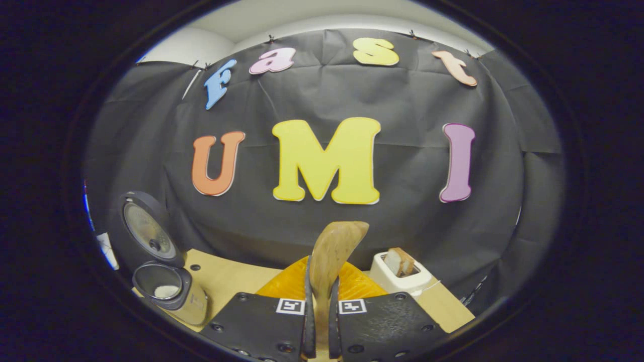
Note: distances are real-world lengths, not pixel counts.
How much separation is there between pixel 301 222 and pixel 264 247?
20.7 centimetres

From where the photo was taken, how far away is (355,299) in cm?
6.6

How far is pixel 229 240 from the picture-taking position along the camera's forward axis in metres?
0.637

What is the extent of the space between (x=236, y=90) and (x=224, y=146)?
0.335 m

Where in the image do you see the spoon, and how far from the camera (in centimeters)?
(334, 251), 9.6 centimeters

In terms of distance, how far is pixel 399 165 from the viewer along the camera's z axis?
1.524ft

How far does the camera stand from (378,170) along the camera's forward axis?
1.585 ft

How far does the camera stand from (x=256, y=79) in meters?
0.532

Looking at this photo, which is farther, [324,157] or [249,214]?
[249,214]

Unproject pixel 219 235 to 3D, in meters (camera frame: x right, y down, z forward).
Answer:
(-0.459, 0.204, 0.642)

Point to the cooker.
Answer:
[168,289]

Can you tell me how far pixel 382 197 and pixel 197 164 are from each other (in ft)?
2.695

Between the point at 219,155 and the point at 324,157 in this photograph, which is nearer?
the point at 324,157

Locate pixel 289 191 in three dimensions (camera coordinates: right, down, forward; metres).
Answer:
(-0.102, -0.017, 0.558)

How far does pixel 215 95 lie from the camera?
0.586 meters

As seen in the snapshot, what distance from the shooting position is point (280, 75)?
19.88 inches

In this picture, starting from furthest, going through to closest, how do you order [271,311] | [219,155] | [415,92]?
1. [219,155]
2. [415,92]
3. [271,311]

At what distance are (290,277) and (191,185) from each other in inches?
33.01

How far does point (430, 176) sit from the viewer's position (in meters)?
0.438
